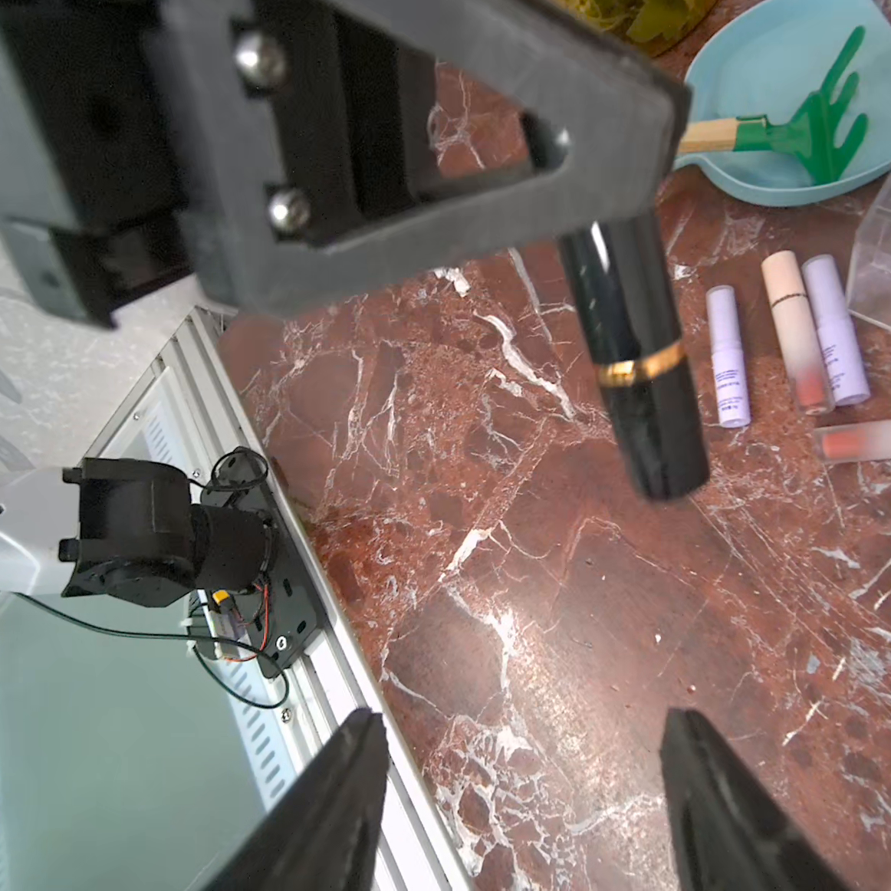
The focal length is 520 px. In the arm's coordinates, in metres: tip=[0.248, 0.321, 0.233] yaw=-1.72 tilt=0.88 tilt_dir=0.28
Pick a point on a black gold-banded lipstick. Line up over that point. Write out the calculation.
Black gold-banded lipstick: at (646, 362)
Spot straight below the gripper: (706, 652)
Offset right in the picture ≈ 0.027 m (as if seen from straight overhead; perspective puts the point's pixel left of the landing spot)
Offset up in the picture ≈ 0.064 m
Picture right, in the arm's axes = (cos(yaw), sin(yaw)) = (cos(-1.72), sin(-1.72)) = (-0.149, -0.989)
Picture up, in the arm's axes = (-sin(yaw), cos(yaw)) = (0.989, -0.149)
Move = offset right · picture right + offset up · picture up = 0.027 · (-0.149, -0.989) + 0.064 · (0.989, -0.149) = (0.059, -0.036) m
New position = tip + move = (0.248, 0.321) + (0.059, -0.036) = (0.307, 0.285) m
Length of the move = √(0.059² + (-0.036)²) = 0.069 m
Lined up already (within 0.02 m)? 0.069 ≥ 0.02, so no
